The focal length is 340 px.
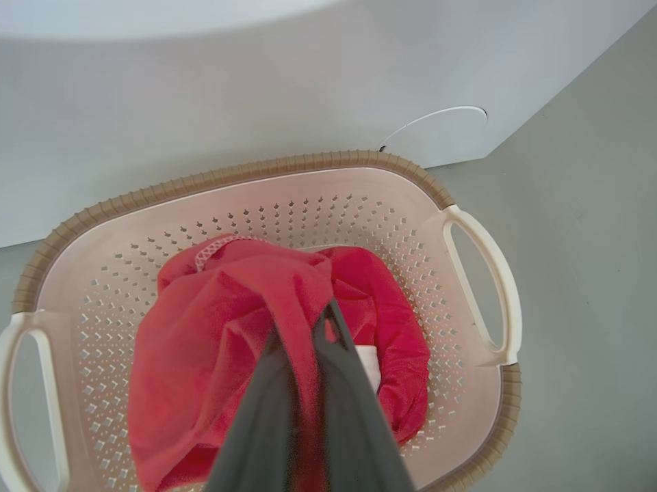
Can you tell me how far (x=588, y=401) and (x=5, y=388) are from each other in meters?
0.474

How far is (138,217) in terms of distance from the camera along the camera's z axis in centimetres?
20.4

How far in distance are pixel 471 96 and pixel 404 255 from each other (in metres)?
0.133

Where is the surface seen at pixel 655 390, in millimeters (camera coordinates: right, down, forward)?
(352, 156, 357)

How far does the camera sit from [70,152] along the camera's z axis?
0.188 meters

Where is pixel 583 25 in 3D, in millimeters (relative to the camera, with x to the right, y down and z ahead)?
(163, -141, 208)

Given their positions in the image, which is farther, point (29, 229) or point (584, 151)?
point (584, 151)

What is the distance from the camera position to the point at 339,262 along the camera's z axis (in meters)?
0.269

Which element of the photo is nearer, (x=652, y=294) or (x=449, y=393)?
(x=449, y=393)

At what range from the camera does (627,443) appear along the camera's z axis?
1.111 ft

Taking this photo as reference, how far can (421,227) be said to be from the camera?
0.804 ft

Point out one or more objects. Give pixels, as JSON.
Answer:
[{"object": "red clothes", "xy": [211, 335]}]

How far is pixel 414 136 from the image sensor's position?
0.295 meters

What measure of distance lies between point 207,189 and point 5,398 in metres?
0.151

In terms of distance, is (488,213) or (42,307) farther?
(488,213)

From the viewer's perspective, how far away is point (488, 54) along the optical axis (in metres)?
0.212

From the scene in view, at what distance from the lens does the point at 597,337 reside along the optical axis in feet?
1.189

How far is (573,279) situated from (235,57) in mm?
405
